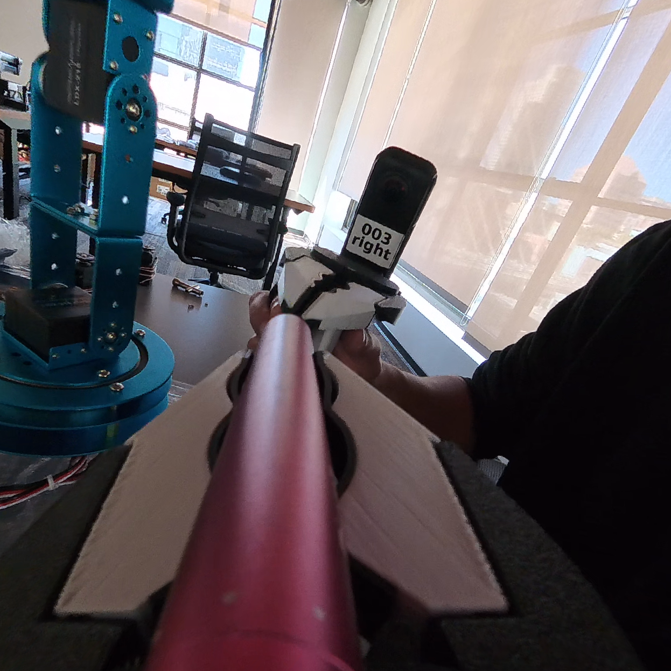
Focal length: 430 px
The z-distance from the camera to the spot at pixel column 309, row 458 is 8 cm.
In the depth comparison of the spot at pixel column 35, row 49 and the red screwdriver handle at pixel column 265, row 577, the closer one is the red screwdriver handle at pixel column 265, row 577.
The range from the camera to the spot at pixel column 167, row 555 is 6 cm.
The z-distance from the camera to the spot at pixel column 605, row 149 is 206 cm.
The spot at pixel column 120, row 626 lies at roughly 5 cm from the camera.
